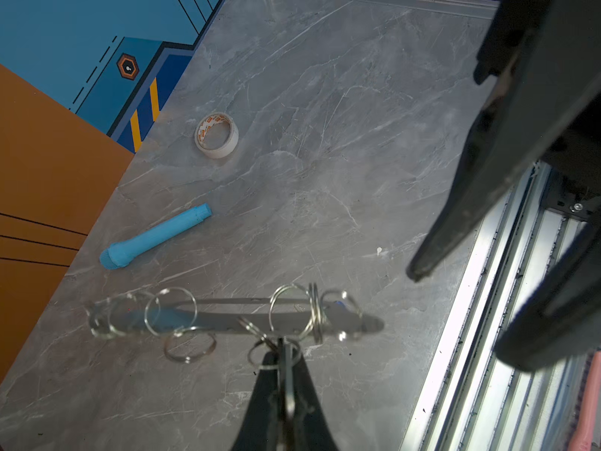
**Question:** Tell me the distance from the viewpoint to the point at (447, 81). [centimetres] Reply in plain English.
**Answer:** About 48.3cm.

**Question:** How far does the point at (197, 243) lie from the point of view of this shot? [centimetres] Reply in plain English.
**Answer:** Maybe 49.2cm.

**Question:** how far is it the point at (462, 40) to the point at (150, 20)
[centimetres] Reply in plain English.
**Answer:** About 62.8cm.

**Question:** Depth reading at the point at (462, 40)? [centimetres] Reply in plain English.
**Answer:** The camera is 49.8cm from the point at (462, 40).

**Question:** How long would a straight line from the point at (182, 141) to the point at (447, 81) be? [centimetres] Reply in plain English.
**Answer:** It comes to 55.0cm.

